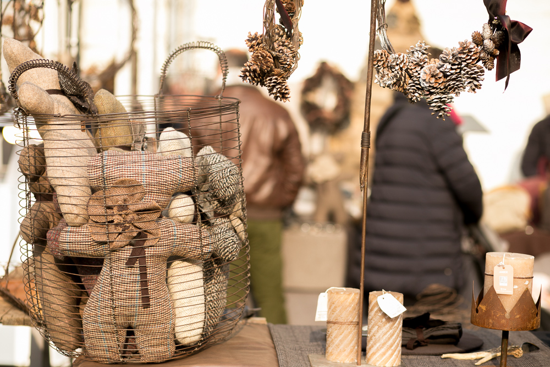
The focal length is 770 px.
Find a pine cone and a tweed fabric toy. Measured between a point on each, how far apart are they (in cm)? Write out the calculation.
Pine cone: pixel (399, 71), depth ≈ 138.4 cm
Tweed fabric toy: pixel (132, 288), depth ≈ 130.4 cm
Offset across the image ≈ 59.6 cm
Depth offset = 138.4 - 130.4 = 8.0 cm
Distance = √(offset across the image² + depth offset²) = √(59.6² + 8.0²) = 60.1 cm
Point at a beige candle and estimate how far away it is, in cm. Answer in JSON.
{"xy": [342, 324], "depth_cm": 143.1}
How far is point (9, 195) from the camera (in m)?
2.109
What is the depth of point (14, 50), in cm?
144.2
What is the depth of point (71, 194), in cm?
135.7
